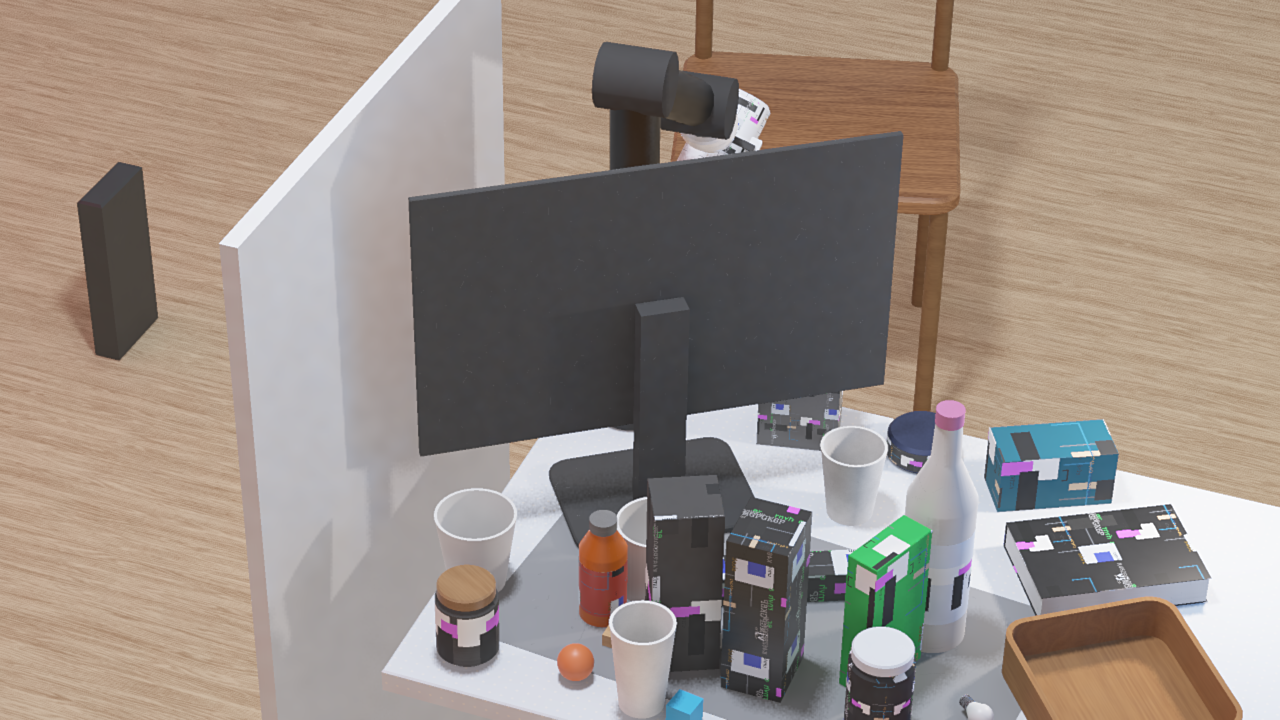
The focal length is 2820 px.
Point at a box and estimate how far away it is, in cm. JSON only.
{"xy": [1050, 465], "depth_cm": 321.3}
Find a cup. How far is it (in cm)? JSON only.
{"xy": [477, 530], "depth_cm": 313.8}
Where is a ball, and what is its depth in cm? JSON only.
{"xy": [575, 662], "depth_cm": 297.8}
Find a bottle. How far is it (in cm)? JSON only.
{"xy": [602, 569], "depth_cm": 302.6}
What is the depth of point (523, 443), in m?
4.46
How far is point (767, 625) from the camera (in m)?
2.92
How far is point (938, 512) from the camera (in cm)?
293.7
